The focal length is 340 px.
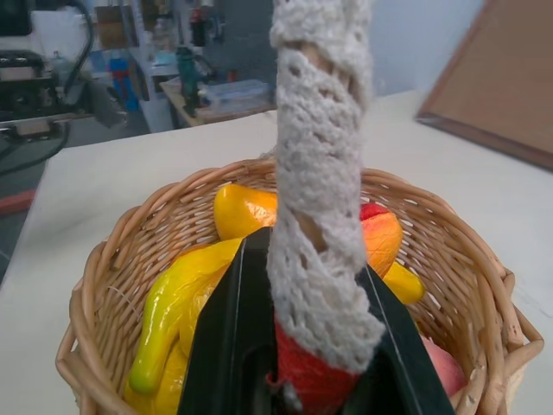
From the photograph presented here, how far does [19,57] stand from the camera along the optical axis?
0.693ft

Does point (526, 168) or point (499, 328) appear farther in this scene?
point (526, 168)

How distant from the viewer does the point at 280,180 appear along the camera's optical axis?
6.3cm

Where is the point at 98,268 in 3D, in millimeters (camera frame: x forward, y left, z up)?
(165, 84, -30)

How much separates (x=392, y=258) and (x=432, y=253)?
0.131ft

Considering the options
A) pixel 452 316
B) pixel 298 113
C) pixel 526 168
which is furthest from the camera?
pixel 526 168

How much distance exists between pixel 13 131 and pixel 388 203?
247 mm

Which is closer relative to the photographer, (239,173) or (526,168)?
(239,173)

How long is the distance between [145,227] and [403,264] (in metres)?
0.168

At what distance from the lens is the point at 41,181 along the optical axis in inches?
18.64

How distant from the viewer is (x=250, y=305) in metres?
0.065

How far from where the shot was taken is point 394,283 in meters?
0.207

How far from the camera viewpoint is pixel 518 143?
1.566ft

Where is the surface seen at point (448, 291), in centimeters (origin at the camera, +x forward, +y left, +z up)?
(19.6, -10.2, -4.9)

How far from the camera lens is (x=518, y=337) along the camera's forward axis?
0.423 ft

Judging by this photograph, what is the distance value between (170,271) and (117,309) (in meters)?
0.034

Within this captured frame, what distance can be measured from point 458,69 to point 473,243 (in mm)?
544

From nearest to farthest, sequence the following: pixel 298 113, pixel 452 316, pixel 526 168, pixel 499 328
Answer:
pixel 298 113, pixel 499 328, pixel 452 316, pixel 526 168

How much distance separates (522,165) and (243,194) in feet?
1.410

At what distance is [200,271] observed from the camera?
190 mm

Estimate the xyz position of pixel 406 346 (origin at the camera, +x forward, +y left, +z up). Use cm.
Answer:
(6.1, -2.4, -2.5)

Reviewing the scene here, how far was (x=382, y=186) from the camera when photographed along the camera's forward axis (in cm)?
22.7
